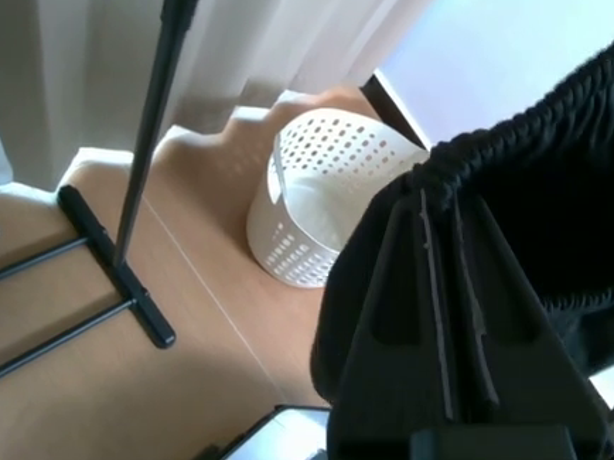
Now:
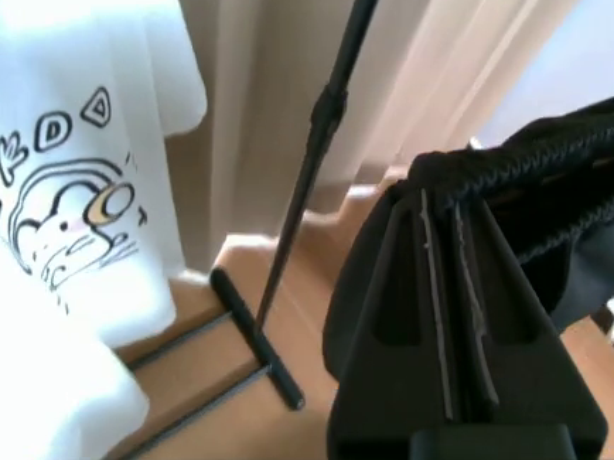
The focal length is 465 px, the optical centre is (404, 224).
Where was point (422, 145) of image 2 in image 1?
[322, 69]
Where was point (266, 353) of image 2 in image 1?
[129, 285]
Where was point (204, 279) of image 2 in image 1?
[48, 198]
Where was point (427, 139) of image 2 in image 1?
[328, 63]
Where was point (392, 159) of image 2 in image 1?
[288, 81]
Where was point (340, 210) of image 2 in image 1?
[224, 131]
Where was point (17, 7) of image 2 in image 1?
out of view
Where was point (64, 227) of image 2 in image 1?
out of view
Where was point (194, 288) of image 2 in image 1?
[33, 207]
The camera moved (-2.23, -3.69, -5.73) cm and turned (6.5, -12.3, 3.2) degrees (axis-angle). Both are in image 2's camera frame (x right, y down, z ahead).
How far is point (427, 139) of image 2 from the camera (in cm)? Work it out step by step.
In image 1: (328, 63)
Lens distortion: small
Corrected for the turn = (328, 63) rotated by (-6.5, 12.3, -3.2) degrees = (422, 123)
Shift in y = 123 − 139 = -16 px
Pixels from centre = 123 − 224 = -101 px
Depth = (focal length × move down − pixels from centre × move ahead) / shift = (465 × (-3.69) − (-101) × (-5.73)) / (-16) = (-1715.85 − 578.73) / (-16) = -2294.58 / (-16) = 143.4 cm
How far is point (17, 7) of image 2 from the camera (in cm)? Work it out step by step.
In image 1: out of view, so can't triangulate
Depth by eye ≈ 25.6 cm
